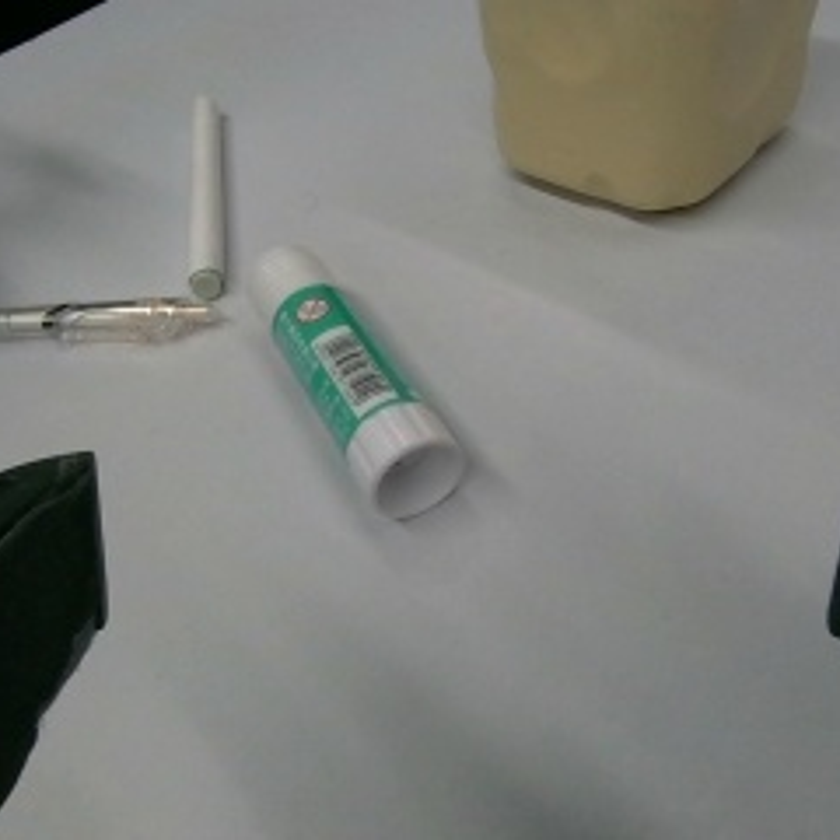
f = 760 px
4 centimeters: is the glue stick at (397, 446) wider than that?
no
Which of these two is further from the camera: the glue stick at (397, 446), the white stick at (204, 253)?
white stick
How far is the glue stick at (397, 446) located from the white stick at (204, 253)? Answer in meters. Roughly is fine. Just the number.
0.13
